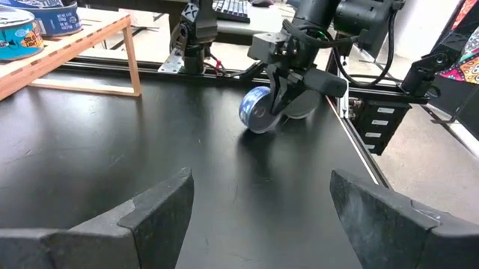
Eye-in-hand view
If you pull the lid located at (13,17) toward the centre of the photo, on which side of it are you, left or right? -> right
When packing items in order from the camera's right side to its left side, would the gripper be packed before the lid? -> yes
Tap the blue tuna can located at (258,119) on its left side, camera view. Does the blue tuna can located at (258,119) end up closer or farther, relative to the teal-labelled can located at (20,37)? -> farther
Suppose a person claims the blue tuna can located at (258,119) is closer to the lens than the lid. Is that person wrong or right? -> wrong
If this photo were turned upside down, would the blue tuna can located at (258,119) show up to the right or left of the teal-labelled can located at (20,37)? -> left
